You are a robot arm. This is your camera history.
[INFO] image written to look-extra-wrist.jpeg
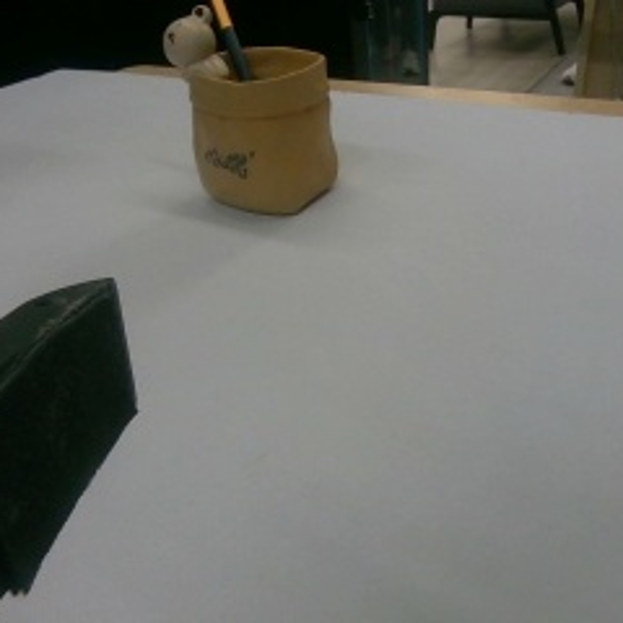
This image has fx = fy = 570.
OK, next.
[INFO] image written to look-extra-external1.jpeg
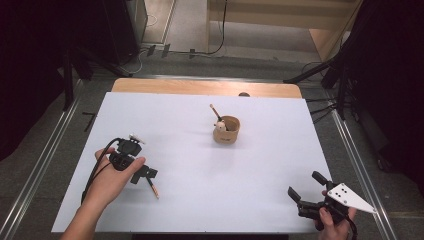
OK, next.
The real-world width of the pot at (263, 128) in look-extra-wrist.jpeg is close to 80mm.
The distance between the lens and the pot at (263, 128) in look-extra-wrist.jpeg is 298mm.
